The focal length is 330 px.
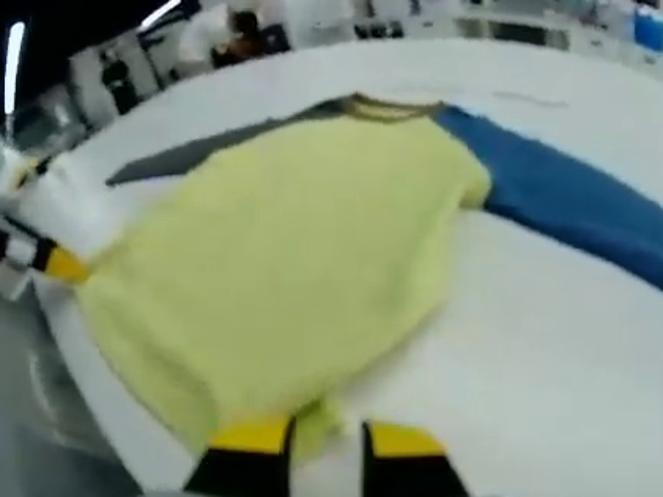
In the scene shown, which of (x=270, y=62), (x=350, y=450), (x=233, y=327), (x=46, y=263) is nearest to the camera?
(x=350, y=450)

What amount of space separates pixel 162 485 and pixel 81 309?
210mm

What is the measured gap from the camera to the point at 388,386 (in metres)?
0.150

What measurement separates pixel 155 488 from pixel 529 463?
0.610 ft

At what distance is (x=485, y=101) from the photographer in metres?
0.400

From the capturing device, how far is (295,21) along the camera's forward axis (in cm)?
235.2

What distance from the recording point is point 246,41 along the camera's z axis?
213.3cm

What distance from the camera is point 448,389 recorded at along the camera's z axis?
14.1cm

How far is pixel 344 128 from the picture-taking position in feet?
1.273

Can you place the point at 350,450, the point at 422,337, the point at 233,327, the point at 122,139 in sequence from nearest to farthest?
the point at 350,450 → the point at 422,337 → the point at 233,327 → the point at 122,139

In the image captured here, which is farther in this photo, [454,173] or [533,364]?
[454,173]

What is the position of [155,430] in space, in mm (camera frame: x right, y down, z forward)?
(-102, 104, 150)

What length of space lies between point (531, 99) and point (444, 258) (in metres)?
0.369

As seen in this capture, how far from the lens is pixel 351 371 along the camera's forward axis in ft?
0.513

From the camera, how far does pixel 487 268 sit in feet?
0.624

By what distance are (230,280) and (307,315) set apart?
2.80 inches

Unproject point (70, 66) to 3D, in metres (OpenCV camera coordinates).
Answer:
(-4.174, -3.053, 3.476)

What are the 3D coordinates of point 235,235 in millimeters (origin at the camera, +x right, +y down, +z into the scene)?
(-81, -12, 270)

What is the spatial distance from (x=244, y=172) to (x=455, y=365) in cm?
29.4

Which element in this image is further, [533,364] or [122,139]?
[122,139]

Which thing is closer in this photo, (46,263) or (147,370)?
(147,370)

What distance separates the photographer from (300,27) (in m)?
2.408

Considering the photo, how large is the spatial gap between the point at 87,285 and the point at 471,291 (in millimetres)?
349
